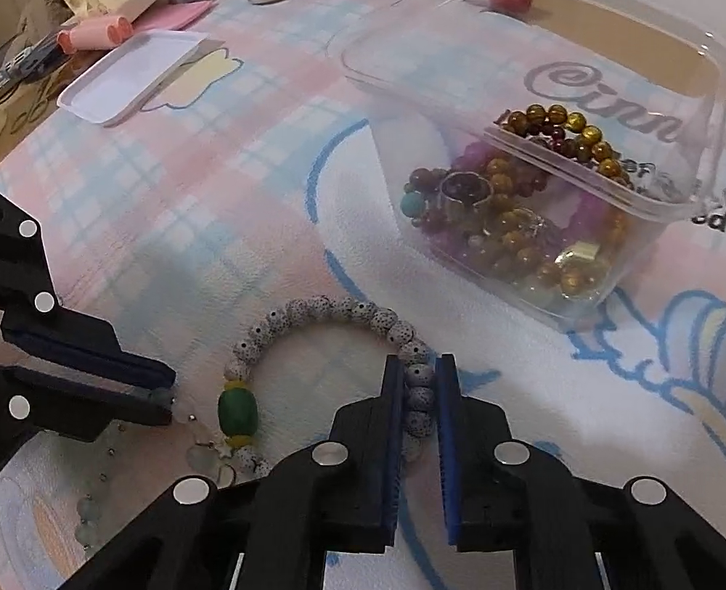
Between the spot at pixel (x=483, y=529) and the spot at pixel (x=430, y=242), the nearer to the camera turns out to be the spot at pixel (x=483, y=529).
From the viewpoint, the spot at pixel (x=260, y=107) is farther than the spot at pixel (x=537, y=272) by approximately 8.4 cm.
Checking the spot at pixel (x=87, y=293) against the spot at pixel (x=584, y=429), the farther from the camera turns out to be the spot at pixel (x=87, y=293).
